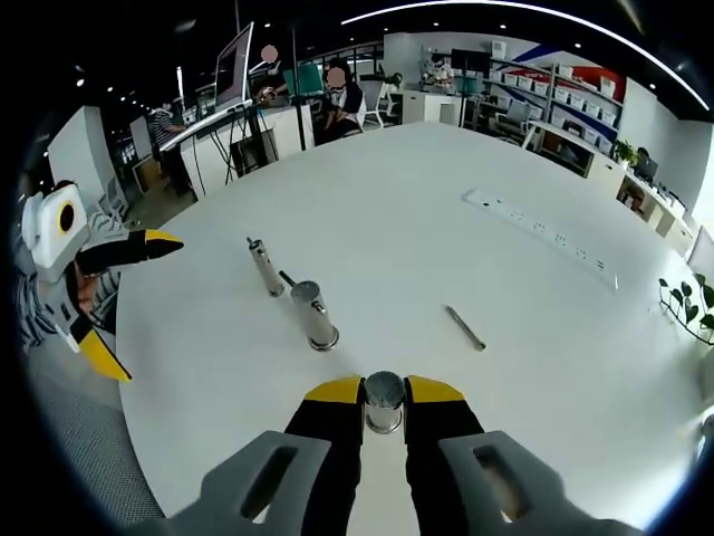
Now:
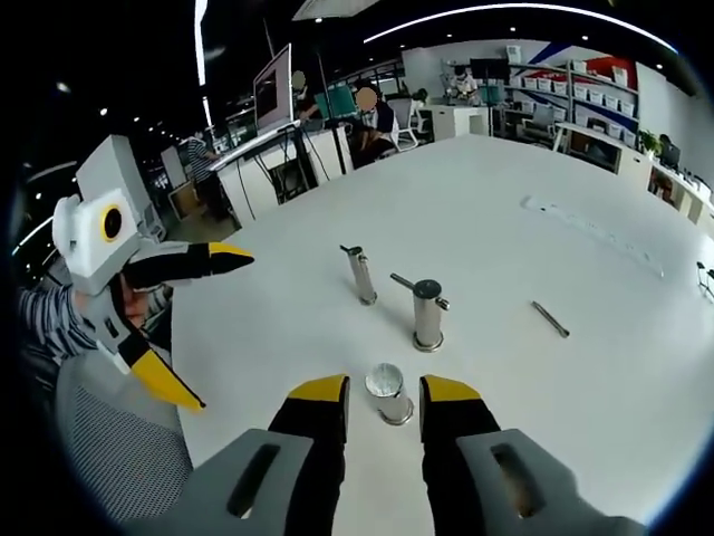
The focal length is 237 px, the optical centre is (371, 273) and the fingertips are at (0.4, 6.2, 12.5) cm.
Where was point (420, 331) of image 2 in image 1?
[309, 330]
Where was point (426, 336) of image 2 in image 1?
[317, 336]
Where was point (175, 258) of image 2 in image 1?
[118, 245]
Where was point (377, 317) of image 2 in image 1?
[283, 310]
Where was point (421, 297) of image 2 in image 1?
[297, 300]
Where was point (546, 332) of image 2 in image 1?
[458, 341]
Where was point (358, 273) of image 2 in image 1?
[261, 265]
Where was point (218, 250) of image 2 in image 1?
[153, 237]
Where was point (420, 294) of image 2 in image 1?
[297, 296]
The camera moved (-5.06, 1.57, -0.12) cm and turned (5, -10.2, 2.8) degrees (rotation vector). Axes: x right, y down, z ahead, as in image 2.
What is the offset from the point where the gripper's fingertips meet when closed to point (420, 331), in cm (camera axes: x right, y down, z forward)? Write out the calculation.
In image 1: (309, 330)
Lens distortion: small
With the camera's turn undone = (309, 330) rotated by (-5, 10.2, -2.8) degrees = (355, 352)
Parallax in x = 355 - 420 = -65 px
Pixels from centre = 355 - 371 = -16 px
Depth = (focal length * move right - pixels from centre * move ahead) / parallax = (237 * (-5.06) - (-16) * (-0.12)) / (-65) = (-1199.22 - 1.92) / (-65) = -1201.14 / (-65) = 18.5 cm
Right of the camera ~ 3.9 cm
Down from the camera ~ 4.7 cm
From the fingertips = (right, down, depth) - fingertips = (3.9, 4.7, 18.5) - (0.4, 6.2, 12.5) = (3.5, -1.5, 6.0) cm
Between the fingers? no
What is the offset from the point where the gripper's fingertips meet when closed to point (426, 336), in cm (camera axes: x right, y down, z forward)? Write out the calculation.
In image 1: (317, 336)
Lens distortion: too large to triangulate
Depth by eye ~ 17.5 cm
Right of the camera ~ 4.3 cm
Down from the camera ~ 4.9 cm
From the fingertips = (right, down, depth) - fingertips = (4.3, 4.9, 17.5) - (0.4, 6.2, 12.5) = (3.9, -1.3, 5.0) cm
Between the fingers? no
